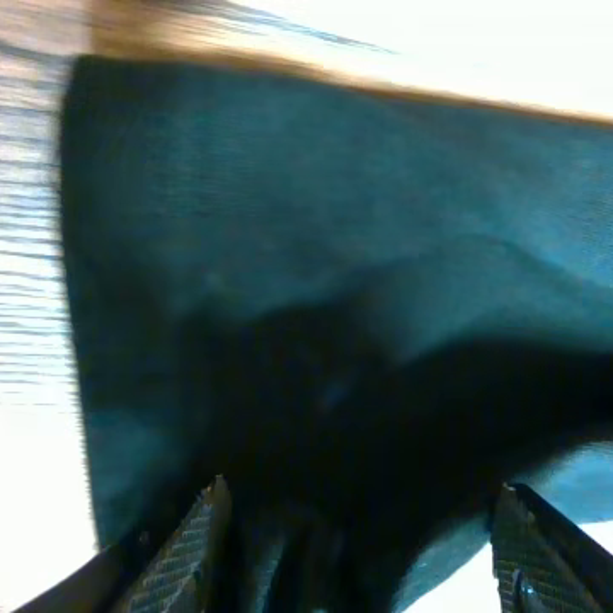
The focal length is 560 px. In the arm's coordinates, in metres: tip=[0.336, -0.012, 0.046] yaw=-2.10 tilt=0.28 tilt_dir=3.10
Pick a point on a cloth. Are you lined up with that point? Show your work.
Cloth: at (423, 300)
Spot straight below the gripper: (334, 311)
Offset right in the image: about 0.021 m
Offset up in the image: about 0.002 m
Image right, in the arm's axes = (cos(yaw), sin(yaw)) = (cos(-2.10), sin(-2.10)) = (-0.505, -0.863)
Image up, in the arm's axes = (-sin(yaw), cos(yaw)) = (0.863, -0.505)
Move = offset right * image right + offset up * image up = 0.021 * (-0.505, -0.863) + 0.002 * (0.863, -0.505) = (-0.009, -0.019) m
New position = tip + move = (0.336, -0.012) + (-0.009, -0.019) = (0.327, -0.031) m
Distance to move = sqrt((-0.009)^2 + (-0.019)^2) = 0.021 m
Lined up (within 0.02 m)? 0.021 >= 0.02, so no
